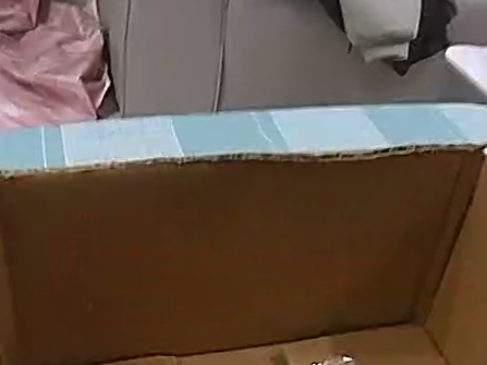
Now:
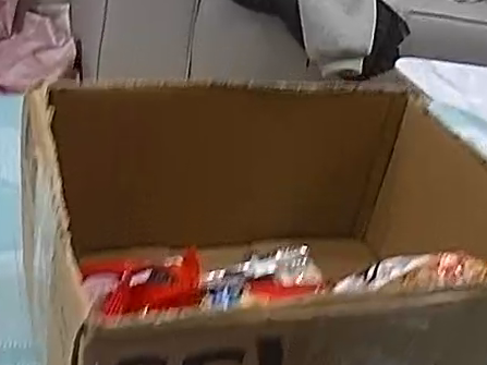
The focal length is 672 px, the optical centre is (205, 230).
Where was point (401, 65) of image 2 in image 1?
[453, 55]
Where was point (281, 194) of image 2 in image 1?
[317, 290]
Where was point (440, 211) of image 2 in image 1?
out of view
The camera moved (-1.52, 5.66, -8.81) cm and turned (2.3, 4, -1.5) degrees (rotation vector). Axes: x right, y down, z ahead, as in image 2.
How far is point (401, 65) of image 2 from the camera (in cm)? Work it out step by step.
Same point in image 1: (453, 55)
Lens distortion: too large to triangulate
Estimated depth ~ 102.0 cm
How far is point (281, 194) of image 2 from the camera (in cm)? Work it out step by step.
Same point in image 1: (317, 290)
Lens distortion: small
Without the rotation = (317, 290) rotated by (-2.3, -4, 1.5) degrees = (268, 319)
Disparity in y = 319 - 194 = 125 px
Pixels from centre = 319 - 230 = 89 px
Depth = (focal length * move down - pixels from centre * move ahead) / disparity = (672 * 5.66 - 89 * (-8.81)) / 125 = (3803.52 - (-784.09)) / 125 = 4587.61 / 125 = 36.7 cm
